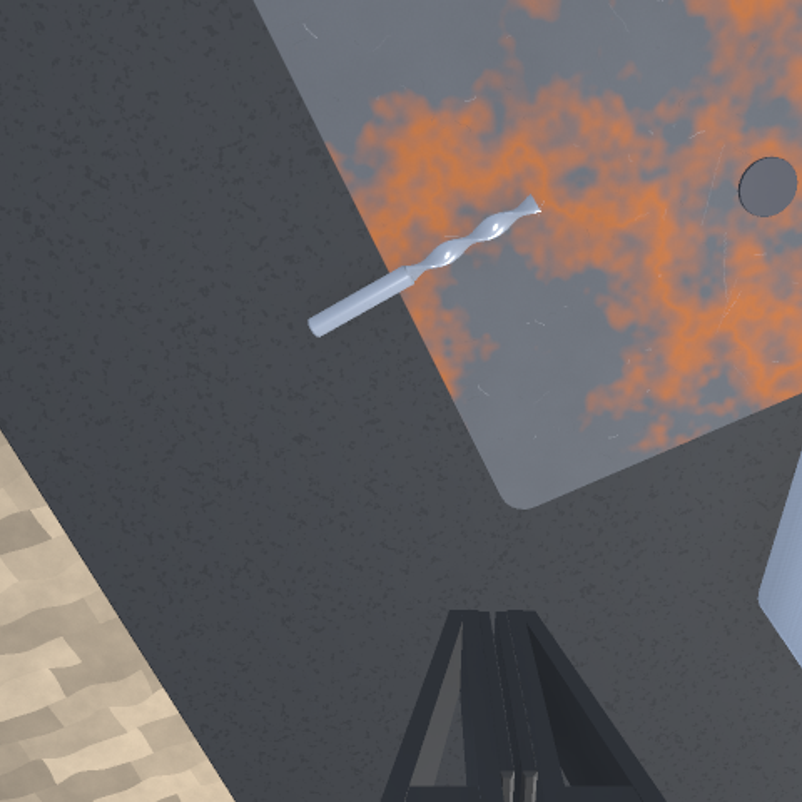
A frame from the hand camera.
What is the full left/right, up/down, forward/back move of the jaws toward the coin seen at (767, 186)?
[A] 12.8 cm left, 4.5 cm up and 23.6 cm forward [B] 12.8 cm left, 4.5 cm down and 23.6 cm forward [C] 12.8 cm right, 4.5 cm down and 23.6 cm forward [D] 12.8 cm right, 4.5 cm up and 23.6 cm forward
D
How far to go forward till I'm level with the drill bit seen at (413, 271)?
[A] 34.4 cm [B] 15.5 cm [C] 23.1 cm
C
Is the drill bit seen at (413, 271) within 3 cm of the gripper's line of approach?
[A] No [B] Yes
B
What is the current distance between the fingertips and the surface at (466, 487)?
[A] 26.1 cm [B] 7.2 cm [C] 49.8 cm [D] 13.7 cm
A
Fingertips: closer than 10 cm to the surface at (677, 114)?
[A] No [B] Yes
A
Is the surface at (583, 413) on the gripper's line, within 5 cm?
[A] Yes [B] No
B
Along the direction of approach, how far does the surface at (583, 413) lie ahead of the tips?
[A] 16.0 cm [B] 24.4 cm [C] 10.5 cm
B
